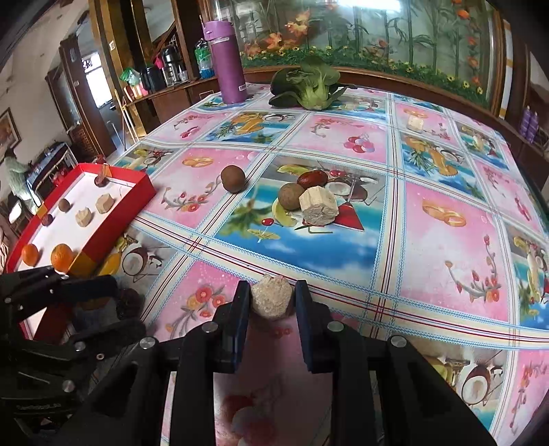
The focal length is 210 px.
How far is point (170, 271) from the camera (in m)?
0.149
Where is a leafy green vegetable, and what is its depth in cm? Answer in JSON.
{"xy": [308, 87], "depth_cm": 29.2}
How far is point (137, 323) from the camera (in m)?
0.102
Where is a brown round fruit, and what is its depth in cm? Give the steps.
Pixel: (233, 178)
Edge pixels: (222, 183), (245, 175)
Size in the image = sqrt((245 - 222)^2 + (183 - 175)^2) = 24 px
True size: about 2.3 cm
Depth = focal length * true size / size in the image = 210 * 2.3 / 24 = 20.1 cm
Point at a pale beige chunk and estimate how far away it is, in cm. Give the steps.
Pixel: (271, 301)
Edge pixels: (269, 319), (273, 276)
Size in the image = sqrt((273 - 269)^2 + (319 - 276)^2) = 43 px
True size: about 2.5 cm
Depth = focal length * true size / size in the image = 210 * 2.5 / 43 = 12.2 cm
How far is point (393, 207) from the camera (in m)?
0.163
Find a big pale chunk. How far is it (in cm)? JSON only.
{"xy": [318, 206], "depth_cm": 14.4}
